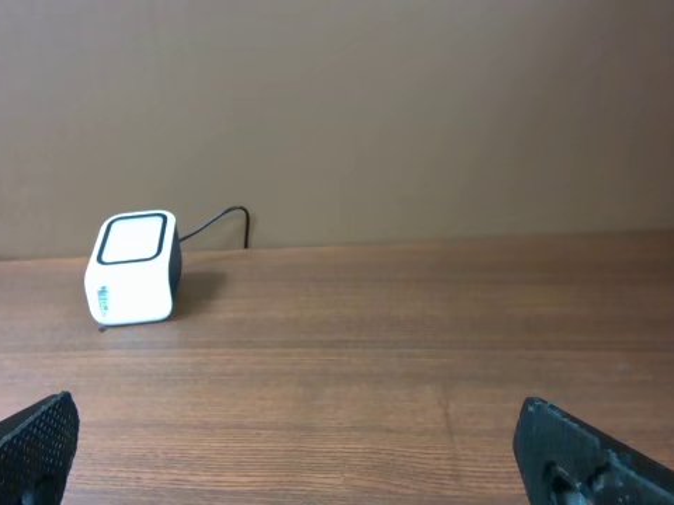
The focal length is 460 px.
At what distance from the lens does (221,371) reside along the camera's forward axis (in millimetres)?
403

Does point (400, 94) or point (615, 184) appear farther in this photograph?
point (615, 184)

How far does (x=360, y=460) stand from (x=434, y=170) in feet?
1.298

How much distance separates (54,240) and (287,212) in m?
0.353

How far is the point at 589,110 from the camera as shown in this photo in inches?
22.51

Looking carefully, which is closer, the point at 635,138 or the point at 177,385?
the point at 177,385

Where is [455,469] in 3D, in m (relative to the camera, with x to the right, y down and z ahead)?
(0.078, 0.144, 0.308)

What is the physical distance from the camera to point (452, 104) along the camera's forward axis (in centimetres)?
56.6

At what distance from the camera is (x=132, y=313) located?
467 millimetres

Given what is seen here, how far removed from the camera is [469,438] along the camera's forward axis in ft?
1.087

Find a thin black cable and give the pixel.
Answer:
[223,212]

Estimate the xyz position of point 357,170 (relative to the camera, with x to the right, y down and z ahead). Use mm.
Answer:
(25, -107, 600)

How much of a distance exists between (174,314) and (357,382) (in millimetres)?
224

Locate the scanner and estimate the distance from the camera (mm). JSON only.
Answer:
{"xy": [136, 270], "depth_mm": 456}

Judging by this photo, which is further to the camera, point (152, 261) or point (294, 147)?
point (294, 147)

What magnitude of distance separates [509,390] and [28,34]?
0.651 meters

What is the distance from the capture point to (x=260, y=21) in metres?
0.520

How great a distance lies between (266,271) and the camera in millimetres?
576

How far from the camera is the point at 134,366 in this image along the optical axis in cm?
40.9
